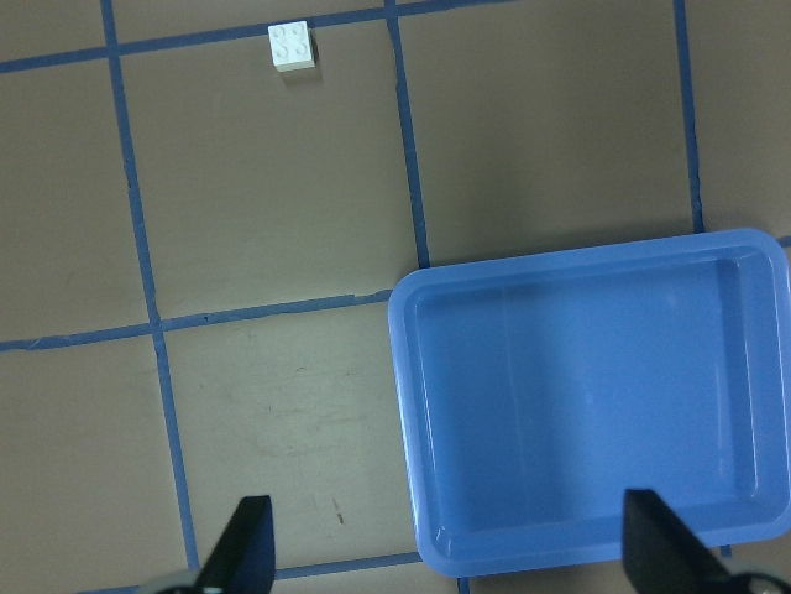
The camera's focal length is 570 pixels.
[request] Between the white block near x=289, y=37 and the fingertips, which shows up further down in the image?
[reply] the fingertips
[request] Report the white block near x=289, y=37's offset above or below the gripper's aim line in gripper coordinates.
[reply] 235 mm up
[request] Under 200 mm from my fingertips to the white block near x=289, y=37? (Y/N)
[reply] N
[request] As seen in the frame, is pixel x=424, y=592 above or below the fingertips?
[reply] below
